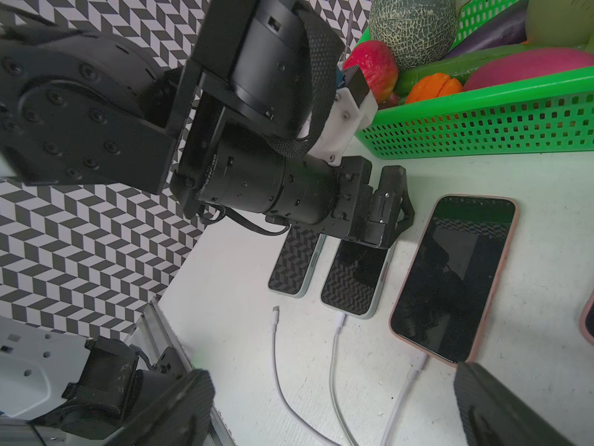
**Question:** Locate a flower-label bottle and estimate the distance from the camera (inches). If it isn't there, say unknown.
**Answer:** unknown

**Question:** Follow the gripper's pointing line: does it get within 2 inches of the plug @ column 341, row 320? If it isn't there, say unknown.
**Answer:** no

